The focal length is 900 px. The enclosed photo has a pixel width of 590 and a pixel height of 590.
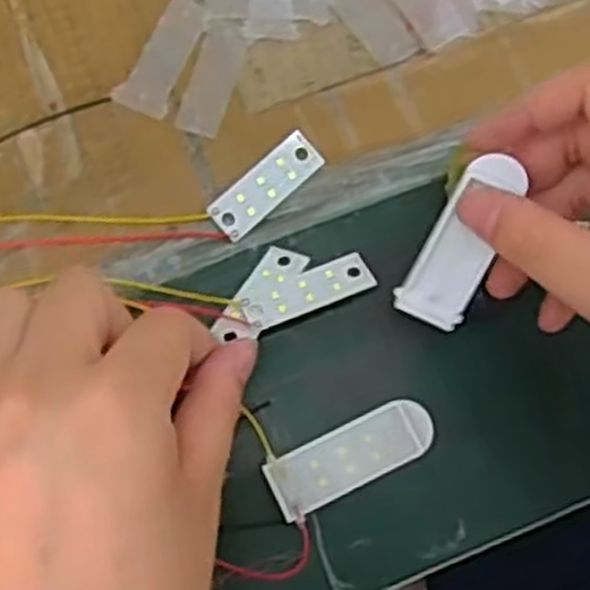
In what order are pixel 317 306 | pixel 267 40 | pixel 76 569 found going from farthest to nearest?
pixel 267 40 → pixel 317 306 → pixel 76 569

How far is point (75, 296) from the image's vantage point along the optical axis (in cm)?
26.1

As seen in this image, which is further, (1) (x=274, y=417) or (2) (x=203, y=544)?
(1) (x=274, y=417)

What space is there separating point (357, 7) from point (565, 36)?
8.1 centimetres

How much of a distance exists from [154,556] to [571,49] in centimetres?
24.4

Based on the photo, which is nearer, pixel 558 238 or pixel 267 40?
pixel 558 238

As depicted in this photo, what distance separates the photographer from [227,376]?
0.916ft

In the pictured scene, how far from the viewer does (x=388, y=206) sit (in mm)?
333

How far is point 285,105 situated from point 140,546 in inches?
7.10

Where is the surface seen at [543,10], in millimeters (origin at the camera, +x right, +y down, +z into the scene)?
(97, -111, 351)

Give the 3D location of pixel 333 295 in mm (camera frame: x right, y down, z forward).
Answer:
(13, 0, 310)

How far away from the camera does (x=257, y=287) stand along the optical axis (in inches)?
12.31

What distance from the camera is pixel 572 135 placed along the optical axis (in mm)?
277

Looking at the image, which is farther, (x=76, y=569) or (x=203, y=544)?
(x=203, y=544)

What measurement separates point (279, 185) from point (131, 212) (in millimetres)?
55

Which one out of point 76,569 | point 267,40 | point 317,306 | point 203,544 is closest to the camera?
point 76,569

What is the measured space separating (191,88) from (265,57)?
31 mm

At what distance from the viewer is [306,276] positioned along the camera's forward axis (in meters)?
0.314

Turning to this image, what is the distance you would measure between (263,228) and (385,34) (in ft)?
0.301

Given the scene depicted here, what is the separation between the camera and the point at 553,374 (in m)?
0.325

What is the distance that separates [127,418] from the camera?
226 mm

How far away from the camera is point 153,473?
0.746ft

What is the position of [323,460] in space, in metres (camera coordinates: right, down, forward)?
(0.009, 0.055, 0.306)
